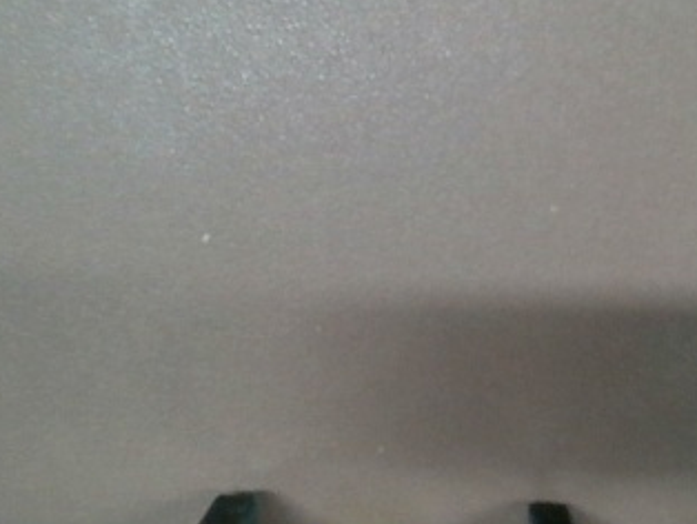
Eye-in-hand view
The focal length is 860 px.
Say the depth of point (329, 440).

Approximately 0.161 metres.

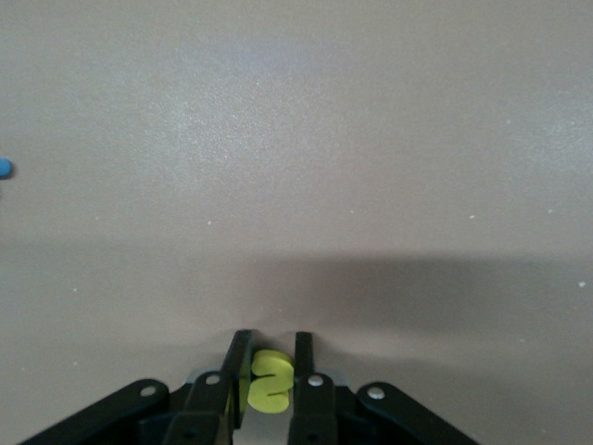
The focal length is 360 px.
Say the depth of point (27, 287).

Approximately 0.169 metres.

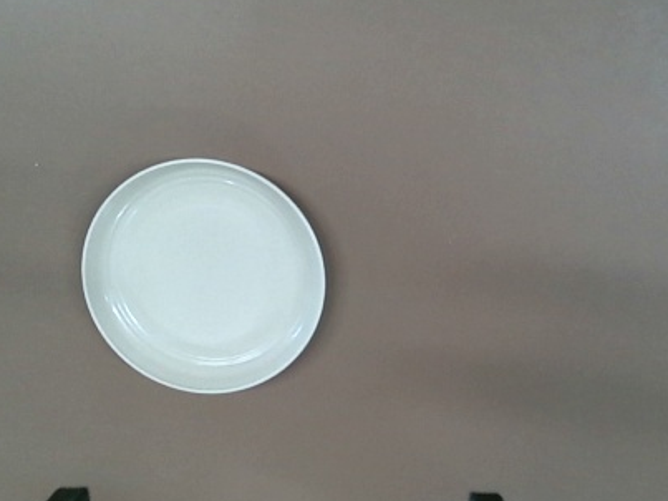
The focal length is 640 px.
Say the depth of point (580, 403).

Approximately 0.559 metres.

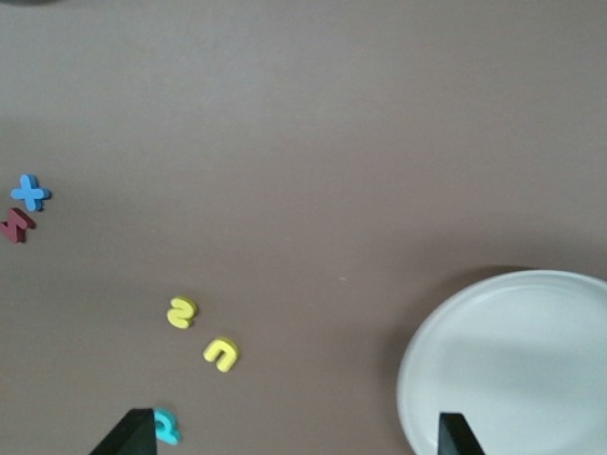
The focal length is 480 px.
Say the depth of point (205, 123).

Approximately 0.380 metres.

